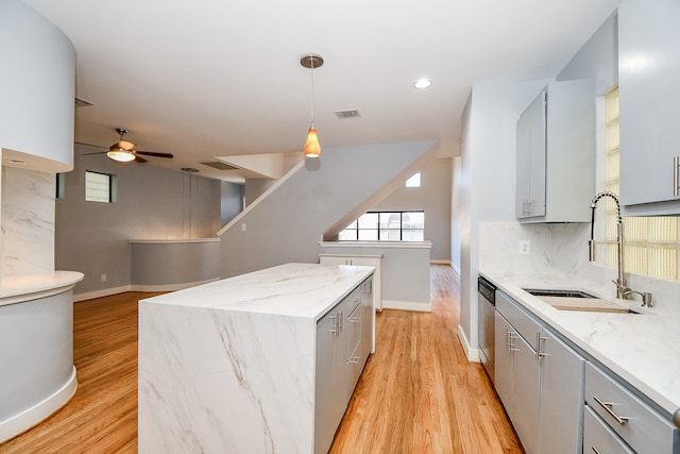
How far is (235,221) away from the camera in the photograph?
5488 mm

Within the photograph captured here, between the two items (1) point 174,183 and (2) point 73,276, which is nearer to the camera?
(2) point 73,276

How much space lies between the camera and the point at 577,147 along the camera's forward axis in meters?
2.00

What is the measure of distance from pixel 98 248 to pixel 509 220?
255 inches

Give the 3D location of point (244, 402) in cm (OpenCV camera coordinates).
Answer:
(-45, 83, 139)

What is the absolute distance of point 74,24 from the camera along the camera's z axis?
1.95m

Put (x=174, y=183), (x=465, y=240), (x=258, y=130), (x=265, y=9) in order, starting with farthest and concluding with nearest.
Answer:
1. (x=174, y=183)
2. (x=258, y=130)
3. (x=465, y=240)
4. (x=265, y=9)

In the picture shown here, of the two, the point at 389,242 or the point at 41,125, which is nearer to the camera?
the point at 41,125

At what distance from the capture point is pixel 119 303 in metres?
4.91

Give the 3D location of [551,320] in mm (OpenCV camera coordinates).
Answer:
(912, 402, 1264)

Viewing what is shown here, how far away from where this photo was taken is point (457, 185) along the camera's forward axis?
30.6ft

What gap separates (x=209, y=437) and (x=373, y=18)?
8.31 ft

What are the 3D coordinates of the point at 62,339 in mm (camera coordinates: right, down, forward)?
(-1982, 803, 2096)

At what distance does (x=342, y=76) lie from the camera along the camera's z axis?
8.46 ft

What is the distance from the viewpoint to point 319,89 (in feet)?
9.37

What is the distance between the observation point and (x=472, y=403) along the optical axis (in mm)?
2125

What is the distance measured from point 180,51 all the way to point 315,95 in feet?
3.98

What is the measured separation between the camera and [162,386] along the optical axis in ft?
4.88

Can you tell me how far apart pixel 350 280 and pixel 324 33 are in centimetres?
173

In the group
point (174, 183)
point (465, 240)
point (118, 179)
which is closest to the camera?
point (465, 240)

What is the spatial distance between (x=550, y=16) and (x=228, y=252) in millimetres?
5341

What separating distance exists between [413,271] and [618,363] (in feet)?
12.1

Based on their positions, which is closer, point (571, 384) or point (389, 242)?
point (571, 384)
